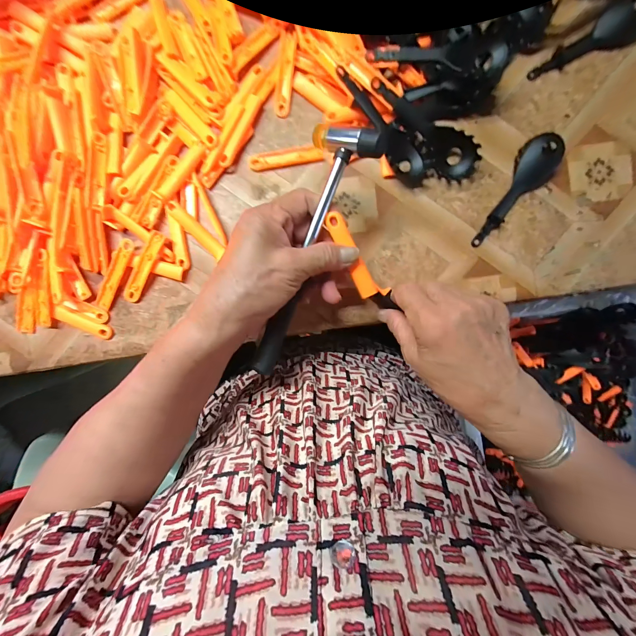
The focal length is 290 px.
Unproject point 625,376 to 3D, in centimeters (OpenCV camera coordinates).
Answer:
(104.9, 20.0, 97.3)

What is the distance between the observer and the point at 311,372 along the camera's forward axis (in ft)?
0.985

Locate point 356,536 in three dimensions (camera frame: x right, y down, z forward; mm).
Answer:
(22, 125, 163)

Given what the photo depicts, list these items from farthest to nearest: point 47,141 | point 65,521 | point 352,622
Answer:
point 47,141 → point 65,521 → point 352,622

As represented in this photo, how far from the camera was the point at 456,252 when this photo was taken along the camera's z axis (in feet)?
0.965

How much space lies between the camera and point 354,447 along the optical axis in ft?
0.718

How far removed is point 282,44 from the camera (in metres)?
0.280

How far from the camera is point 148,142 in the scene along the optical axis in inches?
11.14

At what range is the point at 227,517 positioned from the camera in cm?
17.8

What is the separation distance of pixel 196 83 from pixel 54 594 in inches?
16.09

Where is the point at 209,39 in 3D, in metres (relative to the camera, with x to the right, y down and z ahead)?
(-0.107, -0.274, 0.281)

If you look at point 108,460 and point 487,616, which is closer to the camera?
point 487,616

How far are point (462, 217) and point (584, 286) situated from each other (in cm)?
14.6

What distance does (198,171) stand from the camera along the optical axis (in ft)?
0.954

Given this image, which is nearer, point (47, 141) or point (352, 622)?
point (352, 622)

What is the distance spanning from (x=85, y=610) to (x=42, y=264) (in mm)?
285

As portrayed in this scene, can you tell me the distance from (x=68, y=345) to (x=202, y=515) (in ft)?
0.788

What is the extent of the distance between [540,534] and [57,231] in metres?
0.477

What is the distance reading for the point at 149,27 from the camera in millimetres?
278

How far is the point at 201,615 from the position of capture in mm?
139

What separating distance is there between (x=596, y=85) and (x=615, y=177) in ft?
0.314

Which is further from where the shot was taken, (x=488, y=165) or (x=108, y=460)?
(x=488, y=165)

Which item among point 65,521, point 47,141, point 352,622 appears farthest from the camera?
point 47,141
